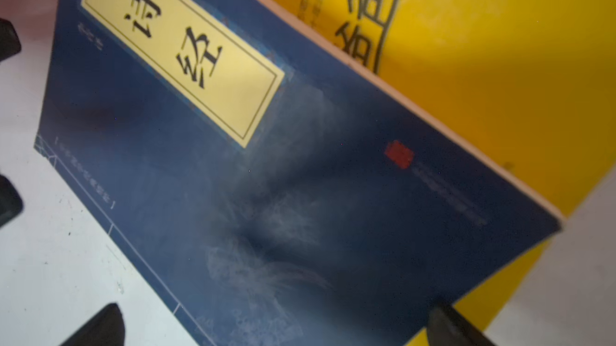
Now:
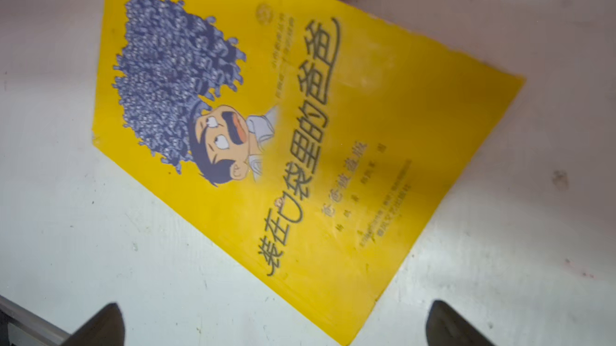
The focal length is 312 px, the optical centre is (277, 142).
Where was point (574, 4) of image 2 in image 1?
out of view
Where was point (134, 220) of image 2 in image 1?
[118, 254]
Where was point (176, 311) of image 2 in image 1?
out of view
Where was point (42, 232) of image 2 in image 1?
[15, 271]
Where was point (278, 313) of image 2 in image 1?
out of view
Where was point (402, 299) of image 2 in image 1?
out of view
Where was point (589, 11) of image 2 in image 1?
out of view
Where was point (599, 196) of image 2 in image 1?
out of view
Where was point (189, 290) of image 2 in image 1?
[189, 344]
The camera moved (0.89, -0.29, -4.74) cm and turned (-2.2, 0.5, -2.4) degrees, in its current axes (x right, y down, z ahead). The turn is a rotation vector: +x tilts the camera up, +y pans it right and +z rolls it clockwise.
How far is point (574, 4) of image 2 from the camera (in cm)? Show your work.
In image 1: out of view, so can't triangulate
Depth ≈ 12.2 cm
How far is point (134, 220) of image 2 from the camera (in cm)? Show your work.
In image 1: (118, 254)
Lens distortion: small, but non-square pixels can throw off triangulation
Depth ≈ 24.2 cm
